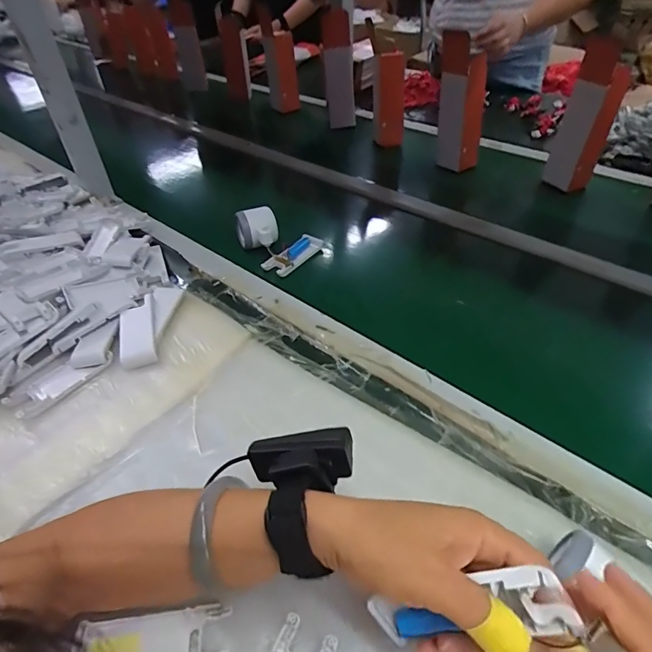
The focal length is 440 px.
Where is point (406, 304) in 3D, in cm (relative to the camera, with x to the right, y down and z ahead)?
(22.5, -6.0, 121.6)

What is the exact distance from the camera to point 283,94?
1124 mm

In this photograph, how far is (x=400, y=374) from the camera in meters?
0.486

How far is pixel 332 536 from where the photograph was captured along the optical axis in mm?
253

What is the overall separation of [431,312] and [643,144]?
1.877 ft

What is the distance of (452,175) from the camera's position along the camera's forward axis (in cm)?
91.4

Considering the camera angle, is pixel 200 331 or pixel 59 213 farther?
pixel 59 213

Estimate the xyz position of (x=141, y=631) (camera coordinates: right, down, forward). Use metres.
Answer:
(-0.129, 0.213, 0.312)

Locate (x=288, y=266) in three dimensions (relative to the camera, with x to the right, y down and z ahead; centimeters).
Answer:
(-5.4, -8.6, 62.6)

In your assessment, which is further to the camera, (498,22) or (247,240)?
(498,22)

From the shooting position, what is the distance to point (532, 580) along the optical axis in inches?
8.52

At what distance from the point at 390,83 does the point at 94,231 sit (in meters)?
0.648

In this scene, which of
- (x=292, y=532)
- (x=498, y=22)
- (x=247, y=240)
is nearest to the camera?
(x=292, y=532)

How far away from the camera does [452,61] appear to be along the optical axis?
78.1 centimetres

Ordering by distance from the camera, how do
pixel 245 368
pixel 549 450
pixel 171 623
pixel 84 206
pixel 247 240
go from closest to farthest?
pixel 171 623 → pixel 549 450 → pixel 245 368 → pixel 247 240 → pixel 84 206

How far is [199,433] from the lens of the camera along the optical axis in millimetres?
438

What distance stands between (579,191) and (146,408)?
0.828m

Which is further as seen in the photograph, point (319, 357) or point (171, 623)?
point (319, 357)

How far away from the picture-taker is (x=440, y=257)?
1072 millimetres

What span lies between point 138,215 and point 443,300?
0.757 meters

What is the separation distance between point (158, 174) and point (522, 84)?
1.179 metres

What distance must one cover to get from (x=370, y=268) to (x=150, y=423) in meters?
0.874

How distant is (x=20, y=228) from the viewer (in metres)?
0.661
